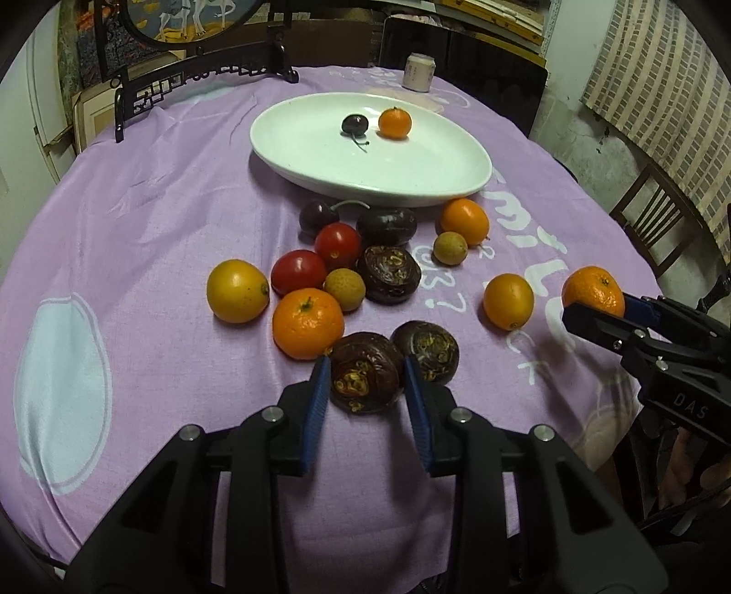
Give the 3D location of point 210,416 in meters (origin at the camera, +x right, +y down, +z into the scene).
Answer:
(-0.079, 0.065, 0.117)

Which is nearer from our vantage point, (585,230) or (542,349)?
(542,349)

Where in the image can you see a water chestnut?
(363, 372)

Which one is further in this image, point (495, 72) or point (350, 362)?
point (495, 72)

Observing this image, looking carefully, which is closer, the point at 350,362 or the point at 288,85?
the point at 350,362

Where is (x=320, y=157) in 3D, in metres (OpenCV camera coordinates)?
(-0.045, -0.132, 0.256)

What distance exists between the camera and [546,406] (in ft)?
0.462

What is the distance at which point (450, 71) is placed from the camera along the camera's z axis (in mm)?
1752

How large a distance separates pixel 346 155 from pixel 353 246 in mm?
147

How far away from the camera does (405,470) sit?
0.382 ft

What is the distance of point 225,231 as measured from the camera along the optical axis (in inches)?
7.41

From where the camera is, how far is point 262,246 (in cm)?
18.6

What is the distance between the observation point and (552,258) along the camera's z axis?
0.226 m

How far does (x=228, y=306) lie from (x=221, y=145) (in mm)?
236

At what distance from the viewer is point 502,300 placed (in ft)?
0.528

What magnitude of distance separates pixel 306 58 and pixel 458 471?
1.349 metres

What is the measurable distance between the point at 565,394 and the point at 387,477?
0.132 meters

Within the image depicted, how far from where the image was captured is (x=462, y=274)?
0.658 ft
